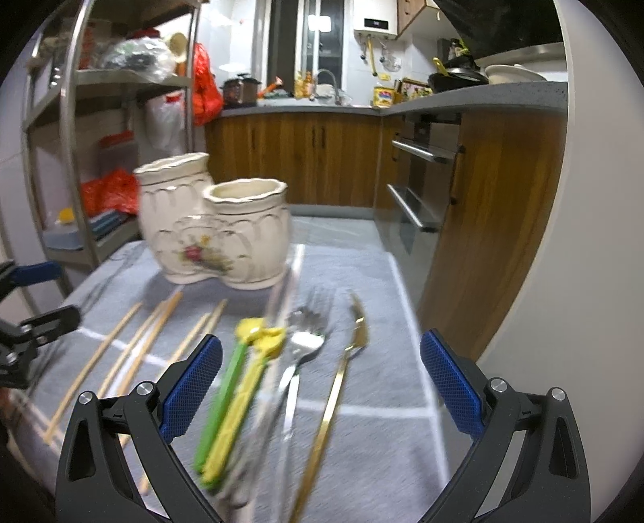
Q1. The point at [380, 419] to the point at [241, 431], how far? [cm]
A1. 9.0 cm

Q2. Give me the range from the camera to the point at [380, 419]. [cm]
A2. 13.7 cm

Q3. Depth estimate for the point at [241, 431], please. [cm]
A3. 12.6 cm

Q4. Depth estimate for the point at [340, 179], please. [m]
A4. 1.600 m

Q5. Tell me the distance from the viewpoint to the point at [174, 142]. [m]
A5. 0.960 m

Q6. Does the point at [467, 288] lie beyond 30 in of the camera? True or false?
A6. false

